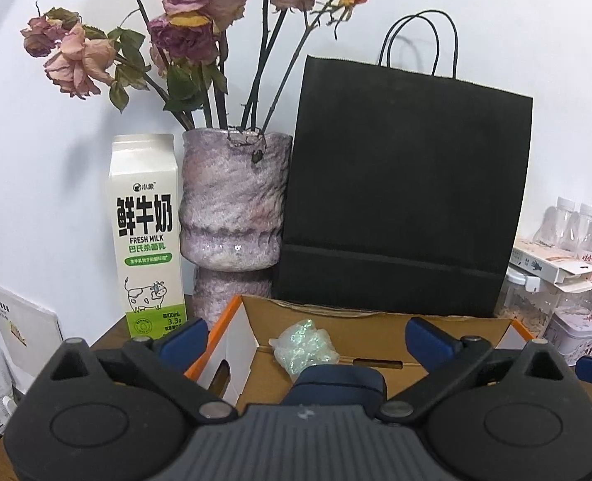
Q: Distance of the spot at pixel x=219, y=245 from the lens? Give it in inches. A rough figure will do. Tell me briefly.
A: From the lens, the spot at pixel x=219, y=245 is about 12 in away.
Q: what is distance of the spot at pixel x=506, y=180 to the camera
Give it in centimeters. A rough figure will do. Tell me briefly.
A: Relative to the camera, the spot at pixel x=506, y=180 sits at a depth of 26 cm.
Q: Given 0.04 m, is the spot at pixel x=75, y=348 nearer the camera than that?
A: no
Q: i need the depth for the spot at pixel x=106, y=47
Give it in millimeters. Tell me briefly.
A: The spot at pixel x=106, y=47 has a depth from the camera of 194 mm.
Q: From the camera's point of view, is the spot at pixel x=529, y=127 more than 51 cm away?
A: no
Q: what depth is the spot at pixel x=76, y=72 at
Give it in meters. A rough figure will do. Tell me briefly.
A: The distance from the camera to the spot at pixel x=76, y=72 is 0.18 m.
